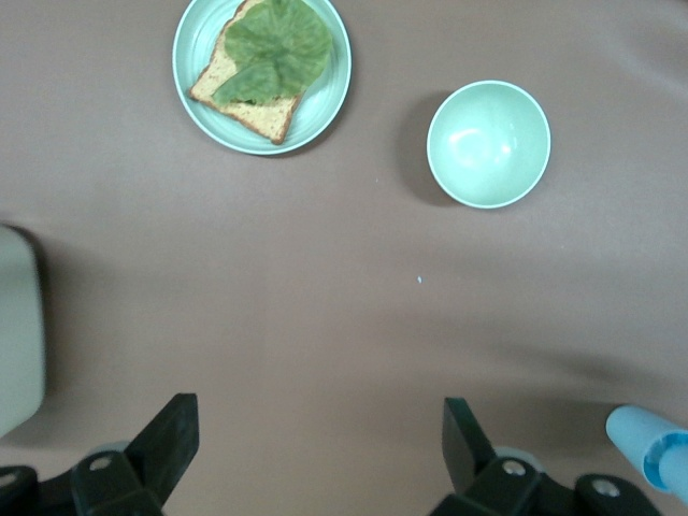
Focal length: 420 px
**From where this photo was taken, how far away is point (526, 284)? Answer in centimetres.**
roughly 52.5 centimeters

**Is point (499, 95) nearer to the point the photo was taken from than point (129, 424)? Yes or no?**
yes

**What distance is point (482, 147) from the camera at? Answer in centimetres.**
roughly 49.0 centimeters

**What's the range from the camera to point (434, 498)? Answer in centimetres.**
roughly 56.3 centimeters

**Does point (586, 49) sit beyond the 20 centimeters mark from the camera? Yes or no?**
yes

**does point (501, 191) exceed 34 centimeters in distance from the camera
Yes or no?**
yes

